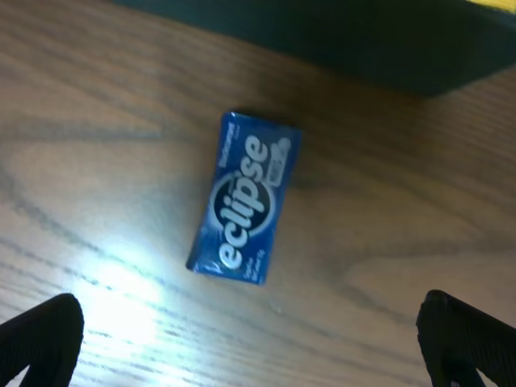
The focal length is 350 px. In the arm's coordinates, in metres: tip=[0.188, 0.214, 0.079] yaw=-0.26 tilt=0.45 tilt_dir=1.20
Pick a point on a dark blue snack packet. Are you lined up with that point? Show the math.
Dark blue snack packet: at (258, 146)
Going straight down, the gripper lands at: (239, 269)
Error right in the picture ≈ 0.009 m
Error up in the picture ≈ 0.057 m
Picture right, in the arm's axes = (cos(yaw), sin(yaw)) = (cos(-0.26), sin(-0.26)) = (0.966, -0.257)
Picture up, in the arm's axes = (-sin(yaw), cos(yaw)) = (0.257, 0.966)
Move = error right × picture right + error up × picture up = 0.009 × (0.966, -0.257) + 0.057 × (0.257, 0.966) = (0.023, 0.053) m
Goal = tip + move = (0.188, 0.214) + (0.023, 0.053) = (0.211, 0.267) m
Distance to move = √(0.023² + 0.053²) = 0.058 m
Lined up (within 0.02 m)? 0.058 ≥ 0.02, so no
